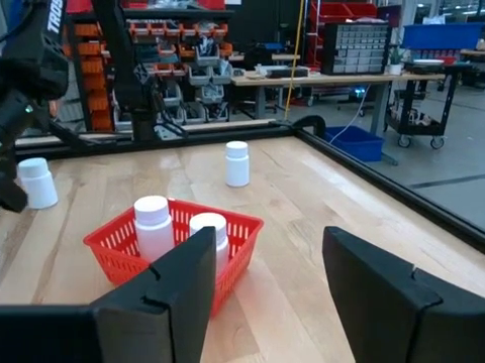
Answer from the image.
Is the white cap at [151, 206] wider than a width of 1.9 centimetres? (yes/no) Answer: Yes
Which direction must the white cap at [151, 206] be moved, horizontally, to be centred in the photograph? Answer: Right
